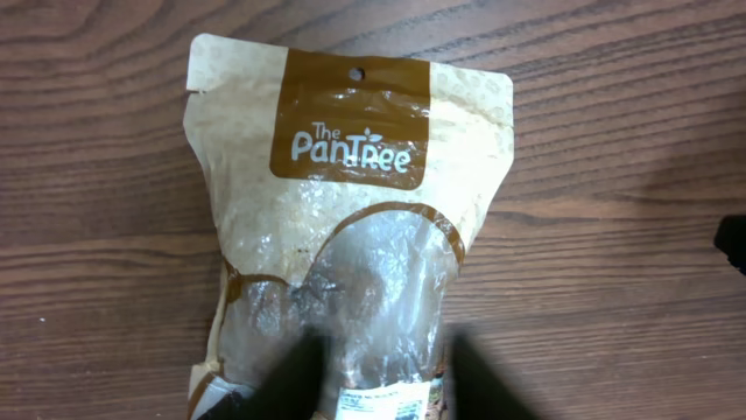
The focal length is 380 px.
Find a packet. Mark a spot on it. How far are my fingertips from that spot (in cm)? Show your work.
Where the fingertips would meet: at (370, 344), depth ≈ 9.5 cm
Packet: at (353, 146), depth ≈ 17.3 cm
Ahead = object depth - fingertip depth = 17.3 - 9.5 = 7.8 cm
Right of the fingertips ≈ -0.8 cm
Down from the fingertips ≈ -6.3 cm
Distance = √(ahead² + right² + down²) = √(7.8² + (-0.8)² + (-6.3)²) = 10.1 cm
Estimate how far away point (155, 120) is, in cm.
18.6
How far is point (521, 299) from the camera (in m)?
0.227
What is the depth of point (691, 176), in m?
0.216
